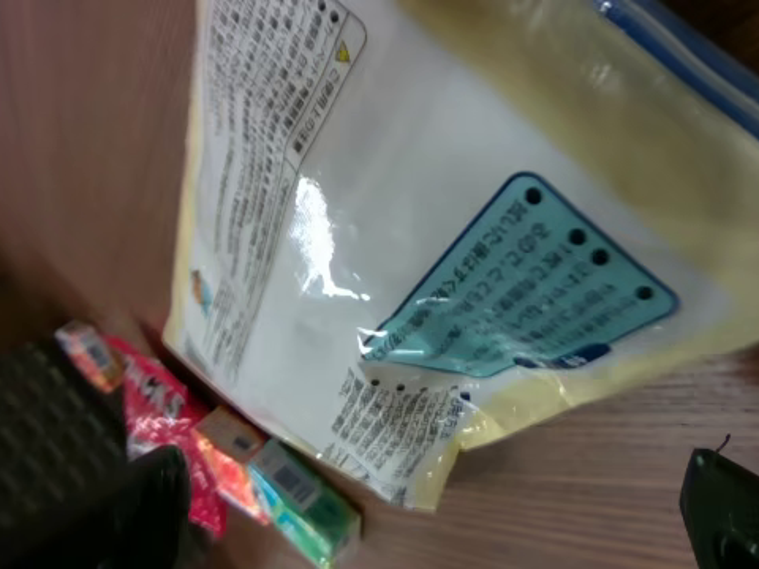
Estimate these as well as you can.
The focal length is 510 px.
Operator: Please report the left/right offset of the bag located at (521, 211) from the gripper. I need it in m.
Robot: Right: 0.013 m
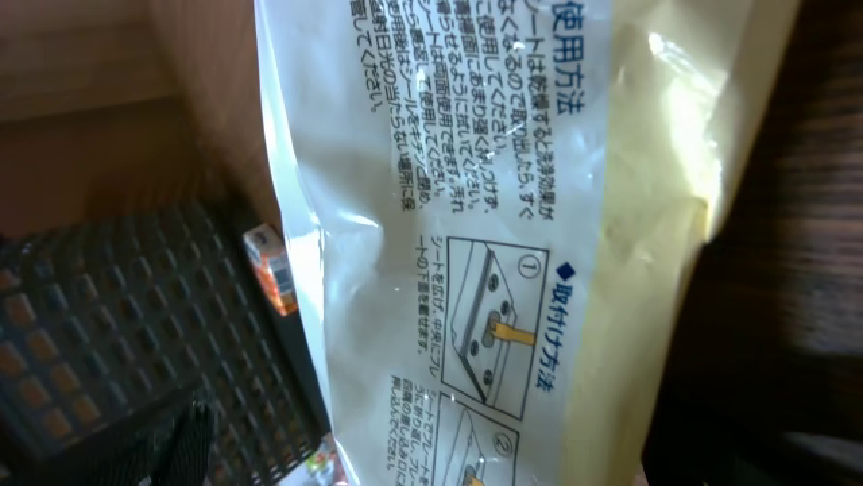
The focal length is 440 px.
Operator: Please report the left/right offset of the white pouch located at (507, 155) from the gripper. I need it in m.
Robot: Right: 0.012 m
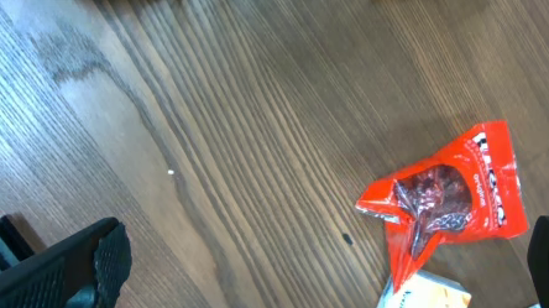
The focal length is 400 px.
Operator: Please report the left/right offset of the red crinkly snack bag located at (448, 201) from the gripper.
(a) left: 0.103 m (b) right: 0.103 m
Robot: (b) right: 0.103 m
